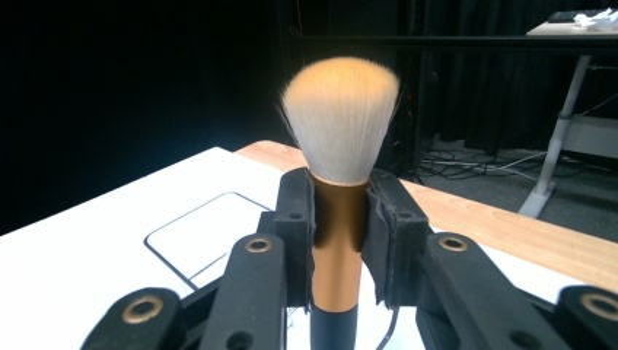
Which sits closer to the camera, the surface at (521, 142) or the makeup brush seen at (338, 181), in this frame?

the makeup brush seen at (338, 181)

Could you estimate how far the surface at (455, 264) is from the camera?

~6.3cm

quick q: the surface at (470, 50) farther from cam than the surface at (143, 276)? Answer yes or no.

yes

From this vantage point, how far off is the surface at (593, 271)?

~27.0cm

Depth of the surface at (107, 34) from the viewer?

~93.2cm

